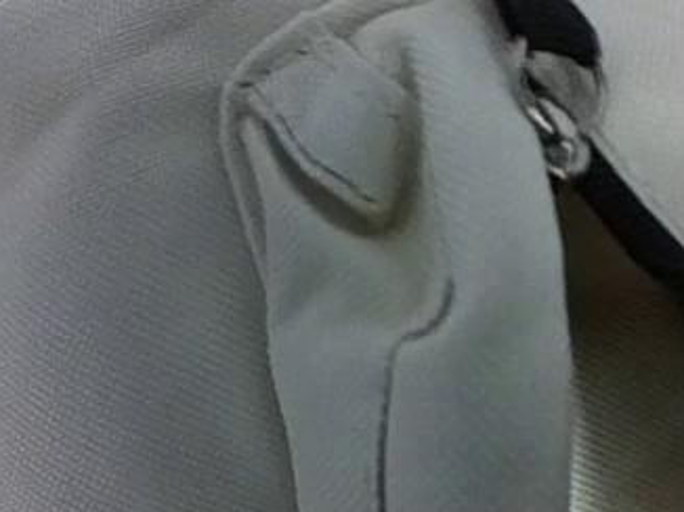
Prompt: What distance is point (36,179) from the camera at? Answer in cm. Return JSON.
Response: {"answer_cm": 11.3}

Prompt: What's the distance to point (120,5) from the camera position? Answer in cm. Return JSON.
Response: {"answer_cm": 11.6}

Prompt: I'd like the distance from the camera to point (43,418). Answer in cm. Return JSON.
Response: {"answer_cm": 10.3}

